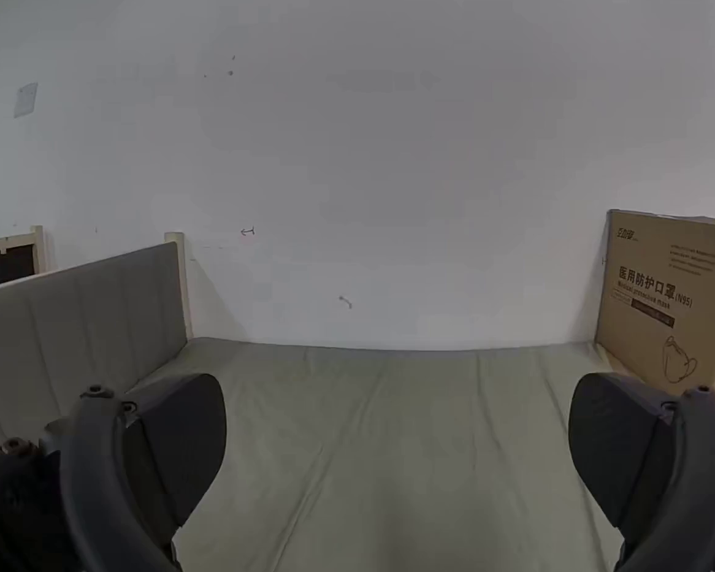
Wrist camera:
So how far away from us is point (573, 187) in this picture?
99.0 cm
depth of point (552, 408)
77.3 cm
Please report the distance between the lens and point (264, 108).
102.3 cm
depth from camera for point (546, 455)
61.6 cm
How far from the camera would you say point (315, 78) is?
98.3 cm
Roughly how far is point (552, 408) from point (573, 187) in the actual scene?
72.3 cm
Estimate the true distance between point (315, 78) and point (264, 108).
19.6 cm
Taking depth into account, what's the distance between point (546, 455) and point (479, 366)?
43.1 cm
